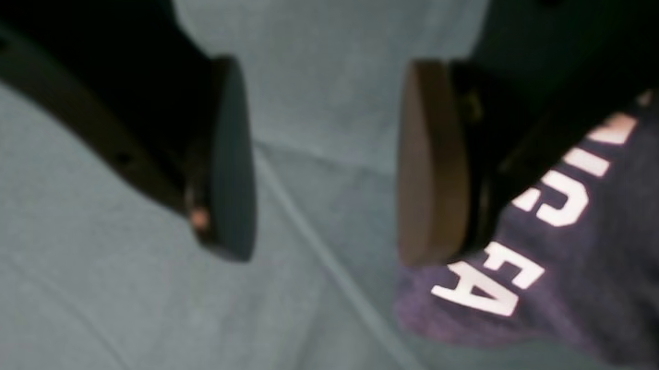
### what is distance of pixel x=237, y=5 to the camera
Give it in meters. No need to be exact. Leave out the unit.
0.21

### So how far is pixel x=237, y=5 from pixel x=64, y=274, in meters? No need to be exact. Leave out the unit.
0.16

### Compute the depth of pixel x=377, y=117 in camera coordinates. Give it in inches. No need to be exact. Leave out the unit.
9

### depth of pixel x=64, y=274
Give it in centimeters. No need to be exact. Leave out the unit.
24

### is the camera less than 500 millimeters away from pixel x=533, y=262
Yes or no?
Yes

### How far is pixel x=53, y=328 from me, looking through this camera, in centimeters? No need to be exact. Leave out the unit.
25

